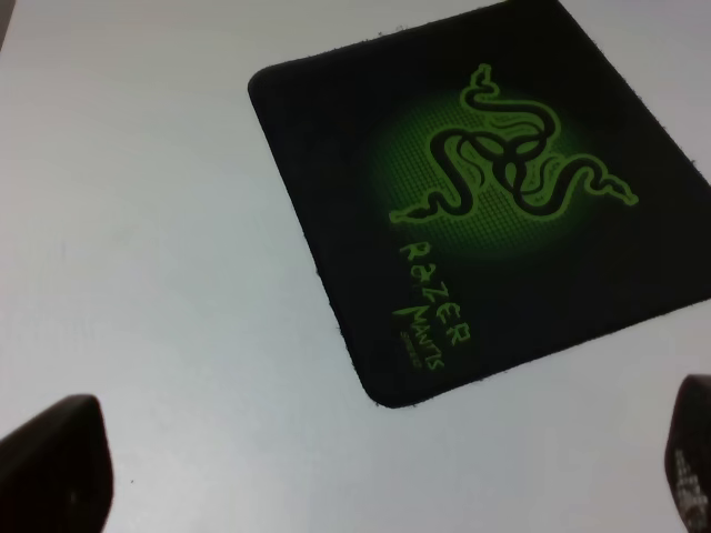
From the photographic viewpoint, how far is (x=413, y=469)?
1.145 feet

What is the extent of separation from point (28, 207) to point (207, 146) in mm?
123

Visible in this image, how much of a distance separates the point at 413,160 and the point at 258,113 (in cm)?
11.9

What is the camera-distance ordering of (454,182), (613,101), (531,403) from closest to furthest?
(531,403)
(454,182)
(613,101)

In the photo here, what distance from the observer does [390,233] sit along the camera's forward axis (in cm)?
42.3

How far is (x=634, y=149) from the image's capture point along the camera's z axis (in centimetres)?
44.8

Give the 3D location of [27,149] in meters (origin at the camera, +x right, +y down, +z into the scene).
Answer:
(-0.234, -0.085, 0.476)

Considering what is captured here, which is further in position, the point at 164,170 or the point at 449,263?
the point at 164,170

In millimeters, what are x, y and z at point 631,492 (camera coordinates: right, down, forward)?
(42, 35, 107)

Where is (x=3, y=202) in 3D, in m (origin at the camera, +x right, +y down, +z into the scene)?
(-0.238, -0.045, 0.452)

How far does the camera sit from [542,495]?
33.9 cm

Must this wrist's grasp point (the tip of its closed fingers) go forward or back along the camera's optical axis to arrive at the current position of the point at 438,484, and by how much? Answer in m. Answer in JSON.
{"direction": "forward", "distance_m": 0.221}

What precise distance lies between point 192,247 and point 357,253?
10.5 centimetres

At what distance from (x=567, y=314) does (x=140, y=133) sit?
0.313m

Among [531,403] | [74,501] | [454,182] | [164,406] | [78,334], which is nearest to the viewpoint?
[74,501]

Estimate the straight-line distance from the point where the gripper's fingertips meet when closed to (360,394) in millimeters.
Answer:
250

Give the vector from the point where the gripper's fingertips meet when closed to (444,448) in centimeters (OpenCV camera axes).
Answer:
(4.0, 6.3, 23.0)

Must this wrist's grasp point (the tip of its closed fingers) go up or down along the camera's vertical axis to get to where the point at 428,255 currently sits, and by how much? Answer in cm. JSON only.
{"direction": "up", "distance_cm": 3.9}

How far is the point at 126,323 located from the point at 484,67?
0.306m

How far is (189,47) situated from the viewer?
0.522 m

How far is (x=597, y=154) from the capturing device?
447 millimetres

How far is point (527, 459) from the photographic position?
34.9cm

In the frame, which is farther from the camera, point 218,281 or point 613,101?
point 613,101

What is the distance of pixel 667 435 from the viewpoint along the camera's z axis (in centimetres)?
9.9

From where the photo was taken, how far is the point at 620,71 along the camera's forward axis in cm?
48.7

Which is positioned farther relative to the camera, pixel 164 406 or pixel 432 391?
pixel 432 391

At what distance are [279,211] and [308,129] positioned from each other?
71 millimetres
